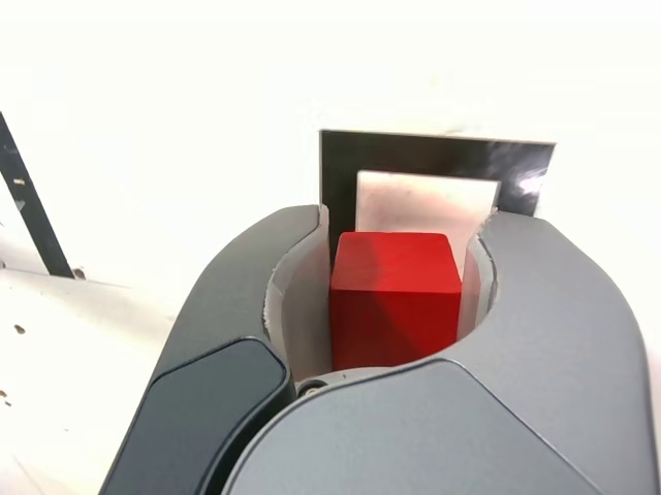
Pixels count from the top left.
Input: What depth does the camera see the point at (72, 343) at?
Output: 12.1 inches.
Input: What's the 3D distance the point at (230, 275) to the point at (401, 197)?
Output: 4.6 inches.
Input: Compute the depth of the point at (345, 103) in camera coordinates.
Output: 6.7 inches.
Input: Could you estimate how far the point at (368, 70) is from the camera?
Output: 6.3 inches.
